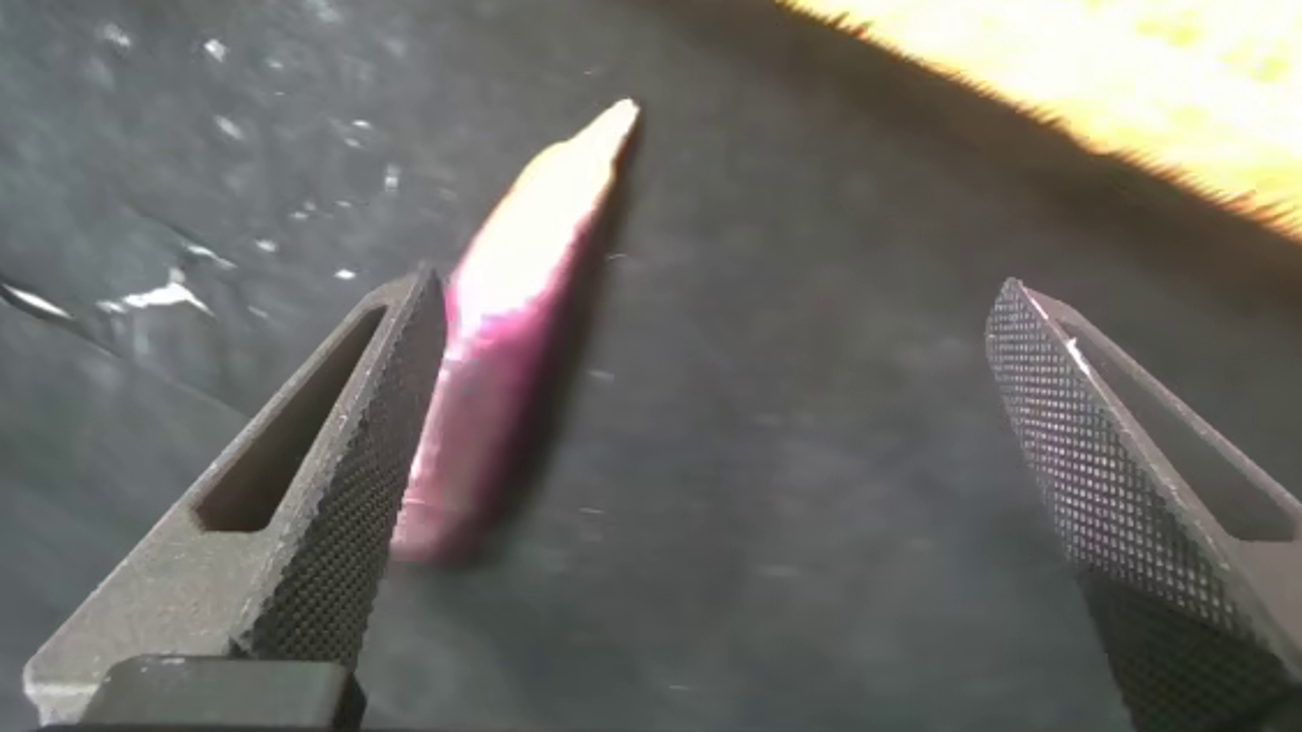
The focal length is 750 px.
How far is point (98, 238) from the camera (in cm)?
30.2
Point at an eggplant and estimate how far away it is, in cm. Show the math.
Location: (504, 331)
Opposite edges: (409, 559), (564, 141)
Size in pixels = sqrt((564 - 409)^2 + (559 - 141)^2) = 446 px
Real size: about 15.7 cm
Distance from the camera = focal length * real size / size in pixels = 750 * 15.7 / 446 = 26.4 cm
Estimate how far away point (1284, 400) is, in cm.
23.2
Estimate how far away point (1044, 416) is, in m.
0.111
